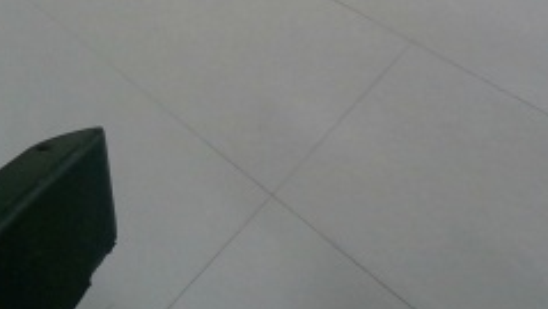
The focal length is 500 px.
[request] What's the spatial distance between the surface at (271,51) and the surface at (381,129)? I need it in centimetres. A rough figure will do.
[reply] 6 centimetres or so.
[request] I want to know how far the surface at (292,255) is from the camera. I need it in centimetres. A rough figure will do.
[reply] 19 centimetres, roughly.
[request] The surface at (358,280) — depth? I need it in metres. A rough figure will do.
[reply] 0.18 metres from the camera.
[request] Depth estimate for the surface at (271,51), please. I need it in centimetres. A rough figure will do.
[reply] It's roughly 23 centimetres from the lens.
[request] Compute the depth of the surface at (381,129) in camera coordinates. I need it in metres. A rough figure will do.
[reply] The depth is 0.20 metres.
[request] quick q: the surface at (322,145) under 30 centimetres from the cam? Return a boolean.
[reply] True
